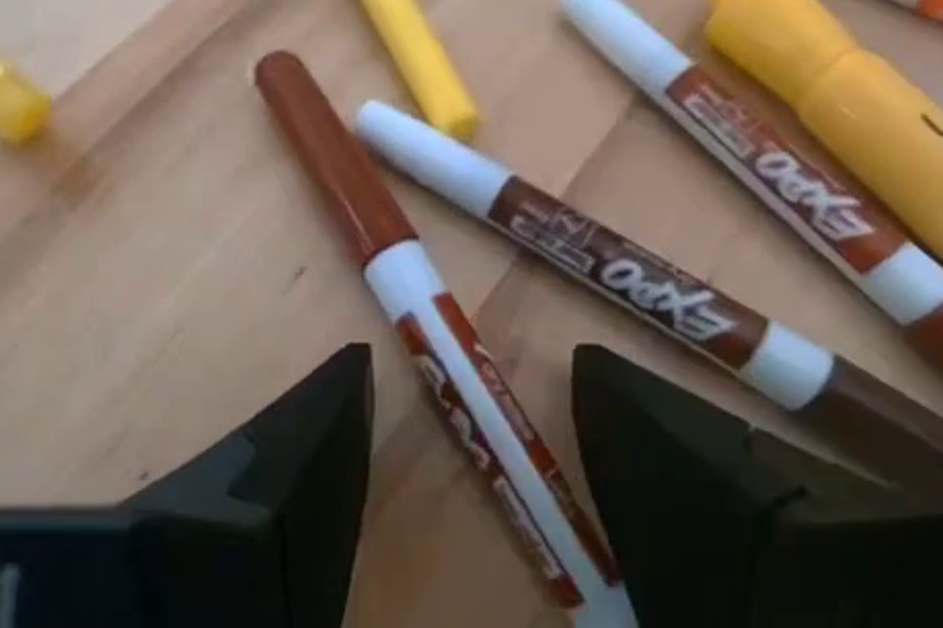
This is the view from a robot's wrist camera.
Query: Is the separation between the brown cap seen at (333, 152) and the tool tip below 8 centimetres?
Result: Yes.
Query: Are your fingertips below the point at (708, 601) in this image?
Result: No.
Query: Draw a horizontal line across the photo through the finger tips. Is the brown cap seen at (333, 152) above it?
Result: Yes.
